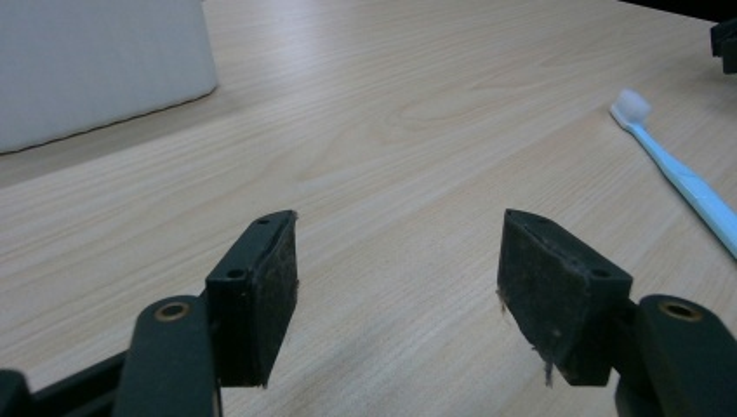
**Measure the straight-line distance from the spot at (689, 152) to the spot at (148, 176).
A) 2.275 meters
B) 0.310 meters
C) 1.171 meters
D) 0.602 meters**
B)

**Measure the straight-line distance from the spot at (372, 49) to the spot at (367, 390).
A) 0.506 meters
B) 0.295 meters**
B)

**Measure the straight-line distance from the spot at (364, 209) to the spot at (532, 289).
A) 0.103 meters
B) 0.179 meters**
A)

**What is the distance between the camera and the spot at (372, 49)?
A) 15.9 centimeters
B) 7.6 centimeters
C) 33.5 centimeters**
C)

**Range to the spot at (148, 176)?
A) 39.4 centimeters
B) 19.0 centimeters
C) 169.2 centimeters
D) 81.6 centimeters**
B)

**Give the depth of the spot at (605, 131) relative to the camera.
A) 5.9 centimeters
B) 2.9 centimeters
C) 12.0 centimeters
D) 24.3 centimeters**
D)

